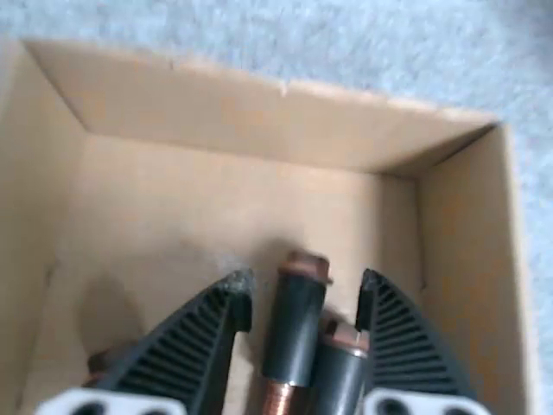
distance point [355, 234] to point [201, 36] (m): 0.114
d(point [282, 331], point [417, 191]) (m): 0.087
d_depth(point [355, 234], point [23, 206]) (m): 0.046
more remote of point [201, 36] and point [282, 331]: point [201, 36]
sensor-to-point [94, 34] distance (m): 0.169
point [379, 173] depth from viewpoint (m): 0.174
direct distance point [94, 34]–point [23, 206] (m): 0.090
